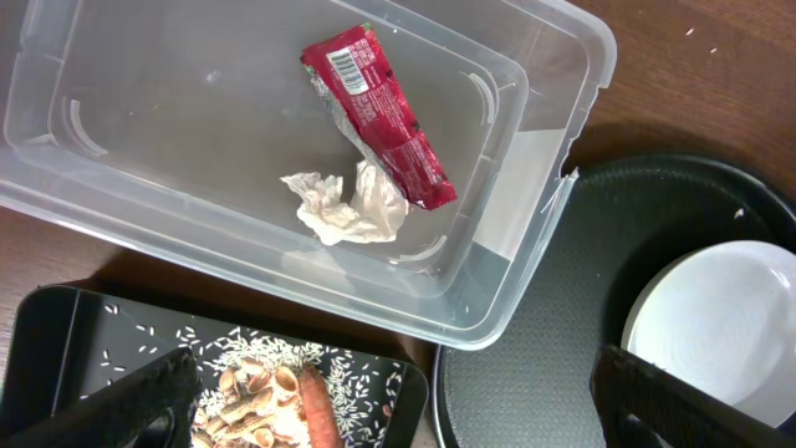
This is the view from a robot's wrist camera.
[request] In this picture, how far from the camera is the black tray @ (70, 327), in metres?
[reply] 0.29 metres
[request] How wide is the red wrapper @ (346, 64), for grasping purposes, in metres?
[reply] 0.04 metres
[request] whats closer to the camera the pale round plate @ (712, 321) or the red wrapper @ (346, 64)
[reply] the red wrapper
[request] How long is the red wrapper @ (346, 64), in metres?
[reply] 0.13 metres
